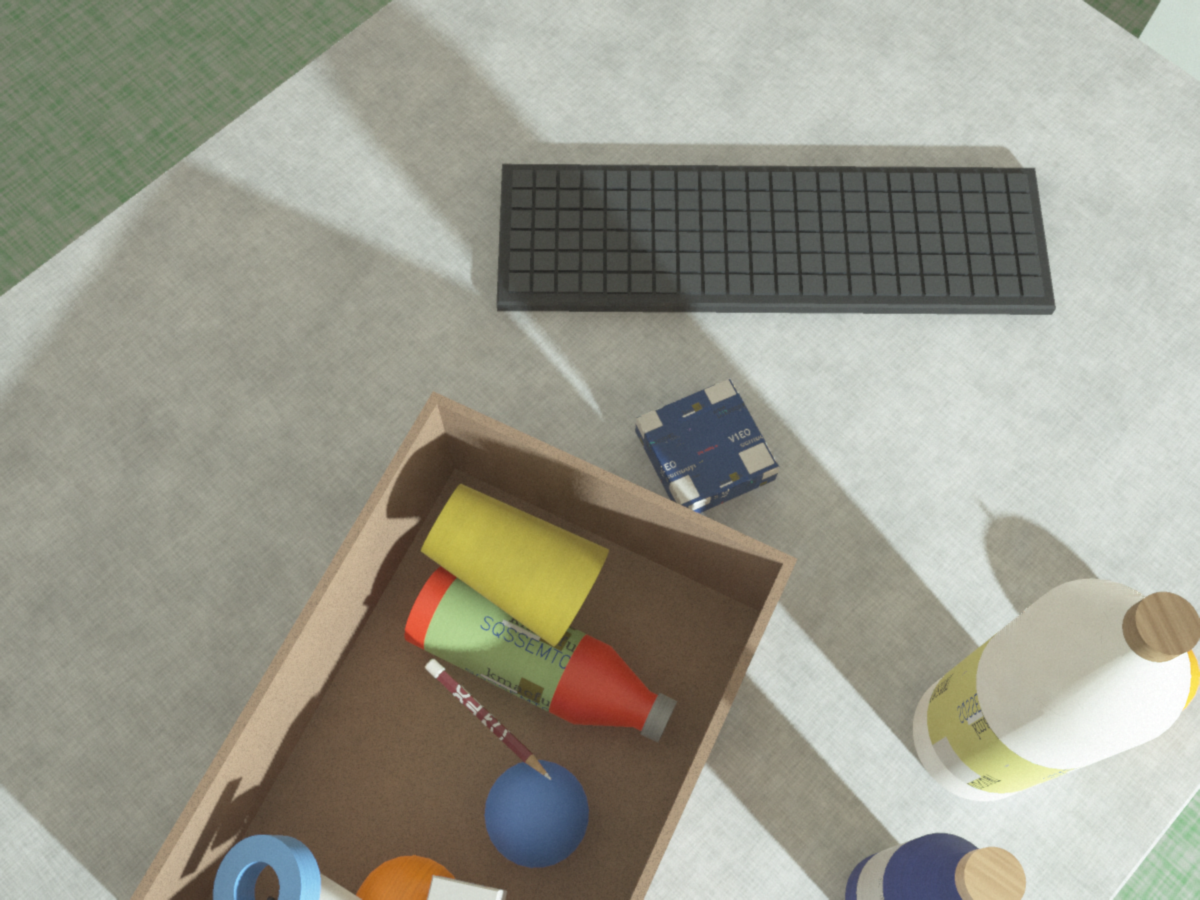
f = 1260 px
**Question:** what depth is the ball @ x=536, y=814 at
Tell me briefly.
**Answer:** Close to 779 mm.

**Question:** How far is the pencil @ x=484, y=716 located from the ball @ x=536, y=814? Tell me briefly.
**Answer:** My estimate is 70 mm.

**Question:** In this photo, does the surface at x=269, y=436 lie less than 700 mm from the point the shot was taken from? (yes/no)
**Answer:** No.

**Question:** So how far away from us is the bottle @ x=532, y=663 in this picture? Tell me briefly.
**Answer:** It's 825 mm away.

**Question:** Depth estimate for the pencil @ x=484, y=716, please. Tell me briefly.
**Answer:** Its depth is about 806 mm.

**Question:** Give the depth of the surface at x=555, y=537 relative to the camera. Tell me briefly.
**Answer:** 798 mm, roughly.

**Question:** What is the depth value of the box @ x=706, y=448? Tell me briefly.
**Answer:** Approximately 916 mm.

